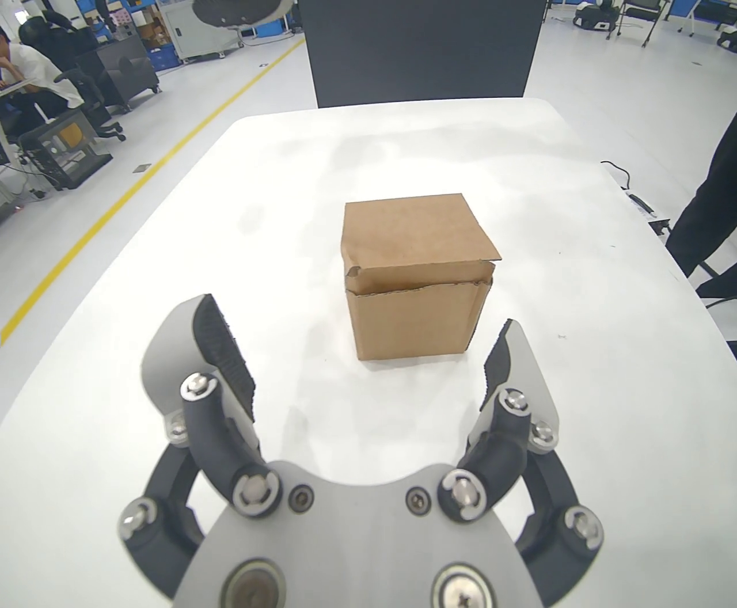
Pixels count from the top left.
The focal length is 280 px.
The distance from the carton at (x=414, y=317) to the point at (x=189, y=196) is 15.4 inches.
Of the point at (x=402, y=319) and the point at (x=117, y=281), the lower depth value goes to the point at (x=402, y=319).
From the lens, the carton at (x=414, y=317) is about 6.7 inches away.
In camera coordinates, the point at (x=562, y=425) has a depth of 6.6 inches.
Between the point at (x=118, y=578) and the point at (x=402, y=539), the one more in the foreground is the point at (x=402, y=539).
